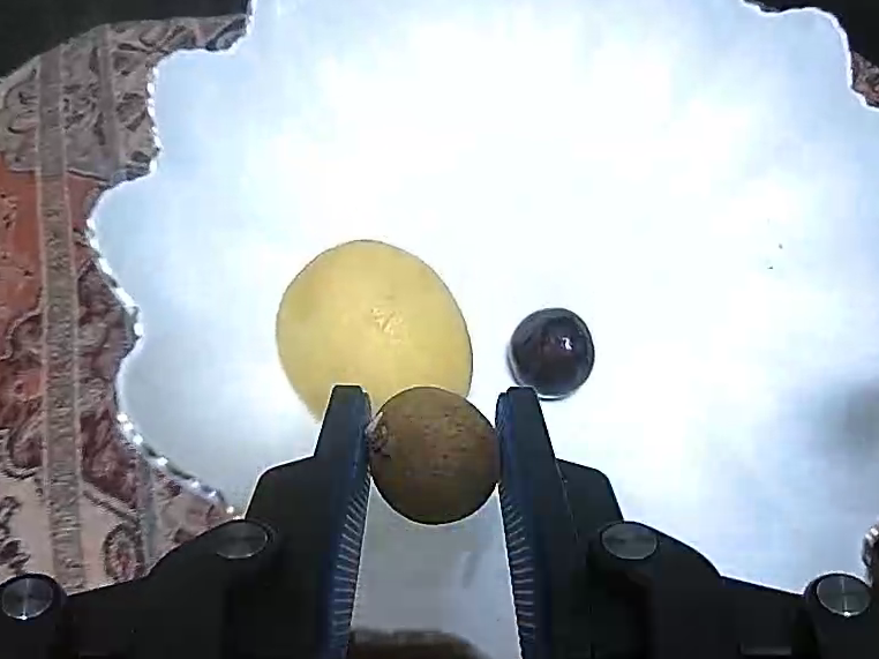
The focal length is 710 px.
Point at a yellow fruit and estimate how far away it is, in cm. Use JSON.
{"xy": [367, 316], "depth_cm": 19.0}
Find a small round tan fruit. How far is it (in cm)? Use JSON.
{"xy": [430, 441], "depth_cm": 11.1}
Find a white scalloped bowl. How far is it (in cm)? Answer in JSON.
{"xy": [558, 118], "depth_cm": 28.8}
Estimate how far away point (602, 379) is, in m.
0.234
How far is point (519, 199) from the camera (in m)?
0.273
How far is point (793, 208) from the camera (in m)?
0.256
